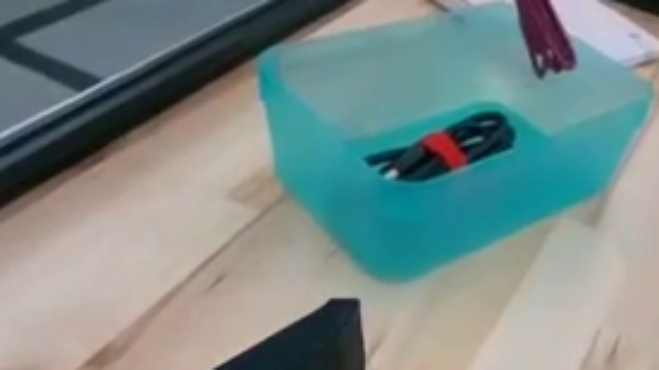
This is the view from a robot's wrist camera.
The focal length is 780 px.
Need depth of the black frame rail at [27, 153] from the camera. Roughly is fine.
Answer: 407 mm.
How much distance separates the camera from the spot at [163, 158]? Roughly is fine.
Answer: 435 mm.
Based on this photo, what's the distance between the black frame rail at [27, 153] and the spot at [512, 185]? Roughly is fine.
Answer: 230 mm.
